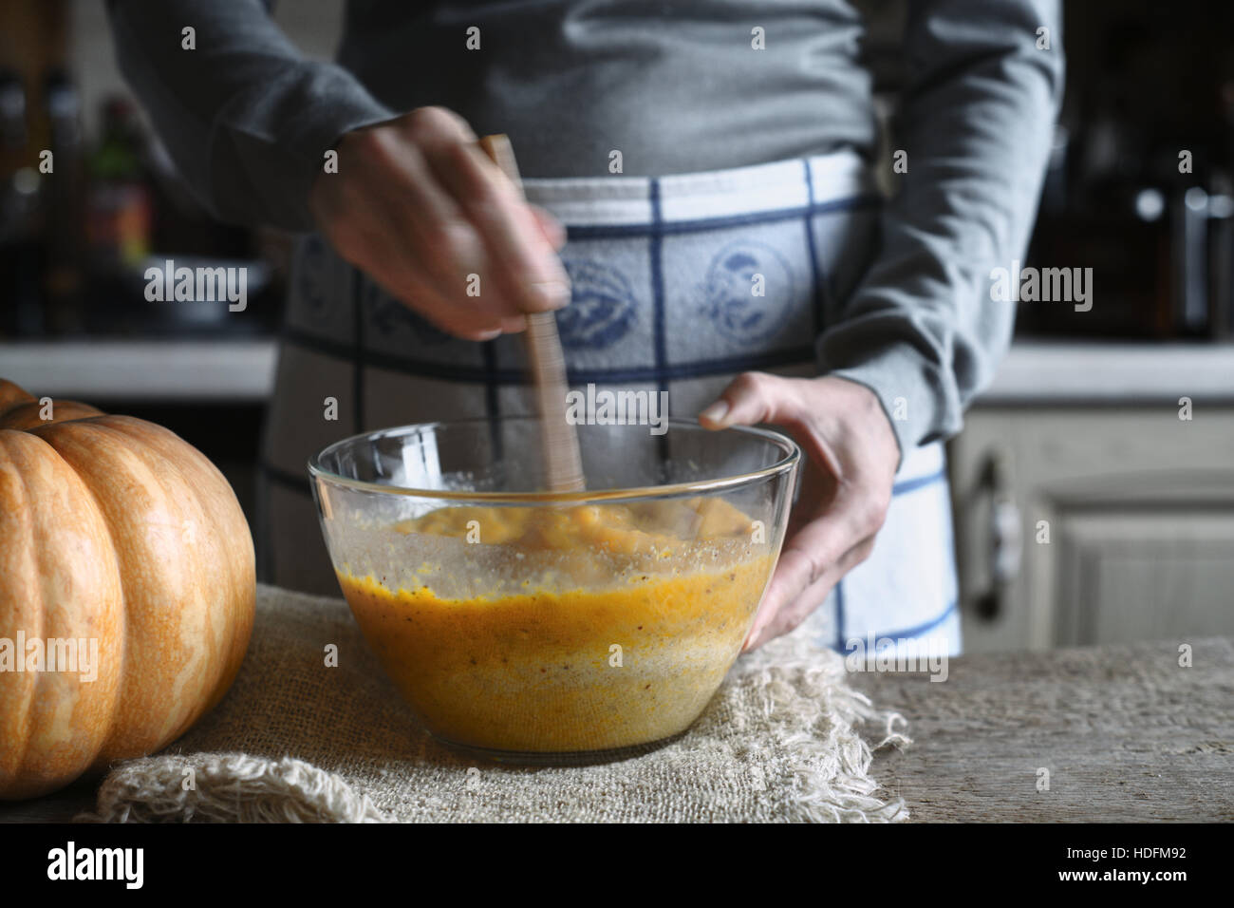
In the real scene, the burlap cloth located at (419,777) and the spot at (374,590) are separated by 88 mm, point to point.
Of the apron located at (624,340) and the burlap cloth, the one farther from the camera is the apron.
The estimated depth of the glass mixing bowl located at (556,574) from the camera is 768 mm.
